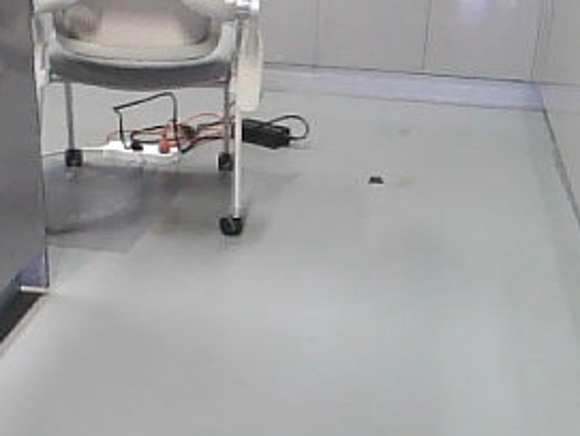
What distance separates the white office chair at (140, 1) from the camera in meters? A rough figure will do. Digits only.
Answer:
2.4
Tell me how far into the scene the spot at pixel (90, 82) sits, measured from the camera. In meters, please. A rough figure will do. Digits only.
Answer:
2.5
Compute the depth of the spot at pixel (343, 154) in camera coordinates. In meters, please. A rough figure will do. Digits only.
Answer:
3.2
So how far away from us is the spot at pixel (548, 315) in this picture in meters? A rough figure will do. Digits only.
Answer:
2.2
Which lies at a shorter distance from the camera: the spot at pixel (375, 129) or the spot at pixel (195, 86)?
Answer:
spot at pixel (195, 86)
